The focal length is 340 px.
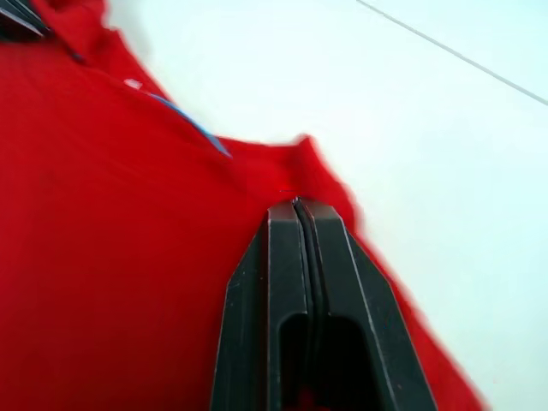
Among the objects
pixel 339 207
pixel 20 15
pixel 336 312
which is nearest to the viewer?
pixel 336 312

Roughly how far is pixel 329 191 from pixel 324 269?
51 millimetres

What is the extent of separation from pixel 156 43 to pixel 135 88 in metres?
0.05

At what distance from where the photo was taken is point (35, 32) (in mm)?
145

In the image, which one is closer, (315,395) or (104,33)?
(315,395)

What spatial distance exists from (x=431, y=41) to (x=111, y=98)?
18.4 centimetres

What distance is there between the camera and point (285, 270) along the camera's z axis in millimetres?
61

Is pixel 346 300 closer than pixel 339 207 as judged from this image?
Yes

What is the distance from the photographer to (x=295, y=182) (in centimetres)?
10.9

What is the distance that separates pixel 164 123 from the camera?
0.13m

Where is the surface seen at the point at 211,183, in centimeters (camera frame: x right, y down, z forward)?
(-2.1, -0.6, 11.0)

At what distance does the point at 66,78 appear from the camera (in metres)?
0.14

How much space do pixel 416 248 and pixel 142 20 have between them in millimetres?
176

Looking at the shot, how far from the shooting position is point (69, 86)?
137 millimetres

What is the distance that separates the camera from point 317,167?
113 mm

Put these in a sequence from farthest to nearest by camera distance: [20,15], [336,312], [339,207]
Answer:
[20,15], [339,207], [336,312]

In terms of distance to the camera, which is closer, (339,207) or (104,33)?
(339,207)

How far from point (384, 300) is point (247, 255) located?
27 mm

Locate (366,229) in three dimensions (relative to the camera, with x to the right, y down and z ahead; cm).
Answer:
(2.8, 0.8, 10.3)

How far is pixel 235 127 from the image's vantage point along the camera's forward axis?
0.418 feet

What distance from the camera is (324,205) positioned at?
0.285 feet

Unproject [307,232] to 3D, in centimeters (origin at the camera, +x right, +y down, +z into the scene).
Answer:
(0.7, 0.6, 6.8)

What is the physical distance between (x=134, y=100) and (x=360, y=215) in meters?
0.10
